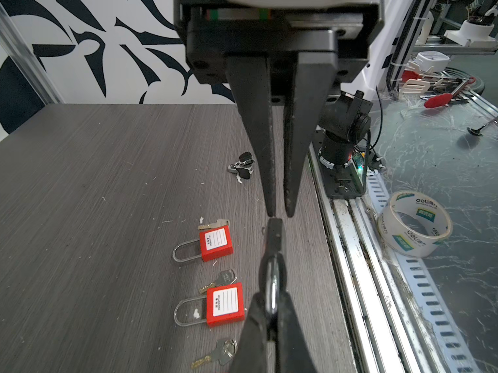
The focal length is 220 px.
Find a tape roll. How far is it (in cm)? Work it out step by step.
Position in the image: (412, 203)
Edges: (397, 251), (432, 198)
Span in pixels = sqrt((432 - 397)^2 + (251 - 198)^2) = 64 px
Real span: about 9.9 cm
Distance from the camera = focal length * real span / span in pixels = 220 * 9.9 / 64 = 34.0 cm
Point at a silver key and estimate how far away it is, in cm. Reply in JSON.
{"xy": [223, 352], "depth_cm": 25.5}
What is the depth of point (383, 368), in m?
0.251
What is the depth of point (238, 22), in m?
0.098
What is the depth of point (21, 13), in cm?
52.8
